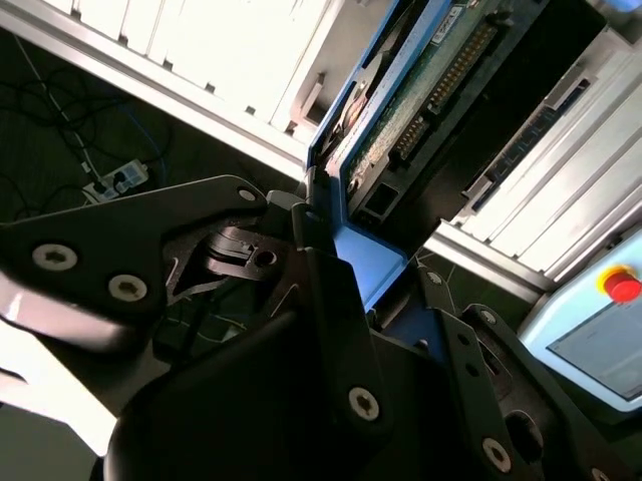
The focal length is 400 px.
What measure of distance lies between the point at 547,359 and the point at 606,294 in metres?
0.107

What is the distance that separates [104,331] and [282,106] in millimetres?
326

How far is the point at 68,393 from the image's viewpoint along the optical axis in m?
0.064

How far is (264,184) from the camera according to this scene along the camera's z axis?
4.296 feet

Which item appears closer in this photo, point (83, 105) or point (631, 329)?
point (631, 329)

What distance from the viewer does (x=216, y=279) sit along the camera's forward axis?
10.6 cm

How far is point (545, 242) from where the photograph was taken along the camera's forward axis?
425mm

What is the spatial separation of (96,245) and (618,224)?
19.25 inches

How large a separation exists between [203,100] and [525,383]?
0.343 m

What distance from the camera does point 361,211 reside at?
124 mm

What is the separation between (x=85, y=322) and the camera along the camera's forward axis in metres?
0.062

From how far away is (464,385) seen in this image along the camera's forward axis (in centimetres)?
8.3

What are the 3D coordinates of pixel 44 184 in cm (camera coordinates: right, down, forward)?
(-92.6, -18.1, 132.2)

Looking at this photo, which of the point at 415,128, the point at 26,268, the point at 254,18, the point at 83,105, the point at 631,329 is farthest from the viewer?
the point at 83,105

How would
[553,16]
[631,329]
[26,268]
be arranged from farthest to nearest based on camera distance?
[631,329] > [553,16] > [26,268]

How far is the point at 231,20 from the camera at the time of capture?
325 mm

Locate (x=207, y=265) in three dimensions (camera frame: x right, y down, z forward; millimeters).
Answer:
(-30, 7, 104)

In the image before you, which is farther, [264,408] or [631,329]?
[631,329]

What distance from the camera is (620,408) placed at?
0.507m

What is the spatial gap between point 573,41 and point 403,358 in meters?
0.085

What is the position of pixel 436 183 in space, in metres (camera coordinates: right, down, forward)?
(0.034, -0.016, 0.114)

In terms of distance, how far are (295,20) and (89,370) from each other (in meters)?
0.328

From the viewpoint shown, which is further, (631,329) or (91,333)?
(631,329)
